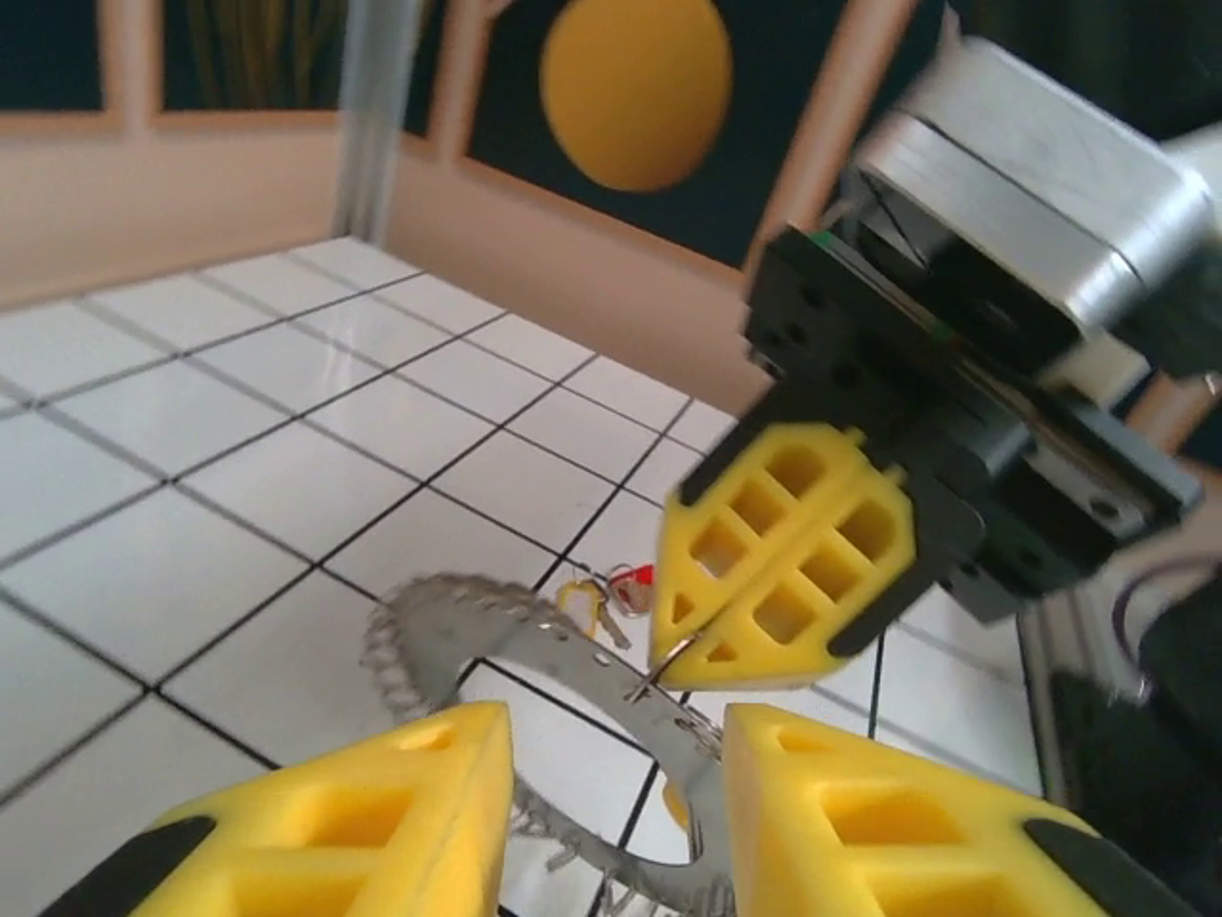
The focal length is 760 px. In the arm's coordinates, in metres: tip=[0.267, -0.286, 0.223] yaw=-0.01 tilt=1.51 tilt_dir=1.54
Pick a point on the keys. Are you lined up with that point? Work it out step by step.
Keys: at (634, 581)
Going straight down, the gripper lands: below the image
Offset right in the image ≈ 0.071 m
Offset up in the image ≈ 0.292 m
Image right, in the arm's axes = (cos(yaw), sin(yaw)) = (cos(-0.01), sin(-0.01)) = (1.000, -0.010)
Image up, in the arm's axes = (-sin(yaw), cos(yaw)) = (0.010, 1.000)
Move = offset right × image right + offset up × image up = 0.071 × (1.000, -0.010) + 0.292 × (0.010, 1.000) = (0.074, 0.291) m
New position = tip + move = (0.267, -0.286) + (0.074, 0.291) = (0.341, 0.005) m
Distance to move = √(0.074² + 0.291²) = 0.300 m
Lined up (within 0.02 m)? 0.300 ≥ 0.02, so no
